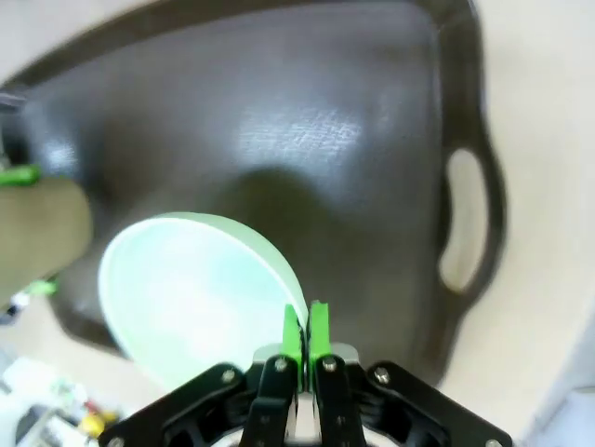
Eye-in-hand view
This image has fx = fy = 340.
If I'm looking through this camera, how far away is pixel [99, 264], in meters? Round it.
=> From the lens, pixel [99, 264] is about 0.28 meters away.
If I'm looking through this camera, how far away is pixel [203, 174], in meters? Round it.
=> From the lens, pixel [203, 174] is about 0.21 meters away.
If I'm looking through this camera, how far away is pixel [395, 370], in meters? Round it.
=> From the lens, pixel [395, 370] is about 0.10 meters away.
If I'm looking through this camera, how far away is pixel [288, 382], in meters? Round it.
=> From the lens, pixel [288, 382] is about 0.10 meters away.
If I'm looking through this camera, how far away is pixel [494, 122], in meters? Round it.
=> From the lens, pixel [494, 122] is about 0.16 meters away.
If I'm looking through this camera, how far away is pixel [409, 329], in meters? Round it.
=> From the lens, pixel [409, 329] is about 0.23 meters away.
